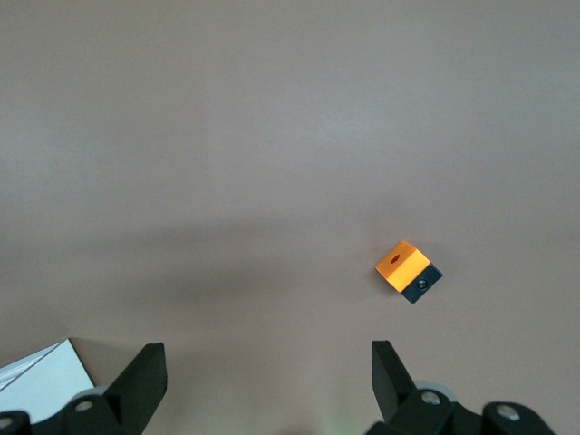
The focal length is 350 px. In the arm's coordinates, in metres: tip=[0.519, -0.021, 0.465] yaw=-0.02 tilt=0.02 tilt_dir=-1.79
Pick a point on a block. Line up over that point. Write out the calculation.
Block: pixel (405, 267)
Going straight down, the gripper lands at: (284, 217)
Offset right in the image ≈ 0.195 m
Offset up in the image ≈ -0.075 m
Image right, in the arm's axes = (cos(yaw), sin(yaw)) = (cos(-0.02), sin(-0.02)) = (1.000, -0.020)
Image up, in the arm's axes = (-sin(yaw), cos(yaw)) = (0.020, 1.000)
Move = offset right · image right + offset up · image up = 0.195 · (1.000, -0.020) + (-0.075) · (0.020, 1.000) = (0.194, -0.079) m
Goal = tip + move = (0.519, -0.021) + (0.194, -0.079) = (0.713, -0.100) m
Length of the move = √(0.194² + (-0.079)²) = 0.209 m
Lined up already (within 0.02 m)? 0.209 ≥ 0.02, so no
